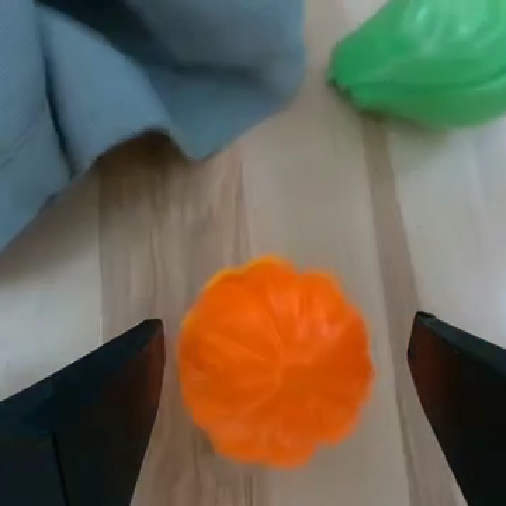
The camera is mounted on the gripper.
For alignment with the round green cabbage-like toy, how should the TCP move across and up or down in its own frame, in centimeters?
=> 4.6 cm to the right and 6.3 cm up
Tell me how to nudge the arm so it's aiming right at the ribbed orange toy fruit. (in centimeters)
=> 0.2 cm to the left and 0.5 cm down
Still short of the round green cabbage-like toy after the jaws advance 2 cm straight ahead? Reply YES or NO.
=> YES
